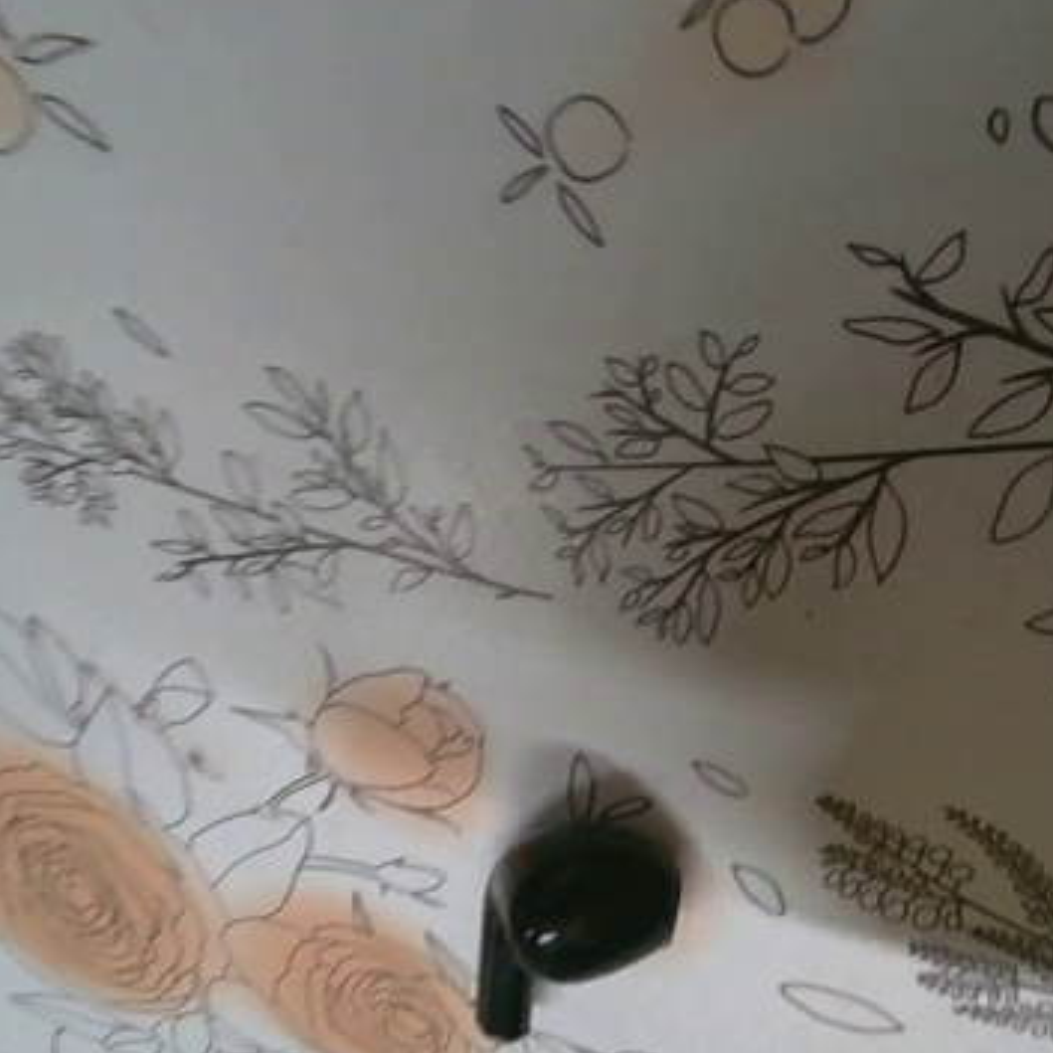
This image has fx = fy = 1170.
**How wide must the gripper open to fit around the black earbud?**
1.4 cm

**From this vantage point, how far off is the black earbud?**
10.5 cm

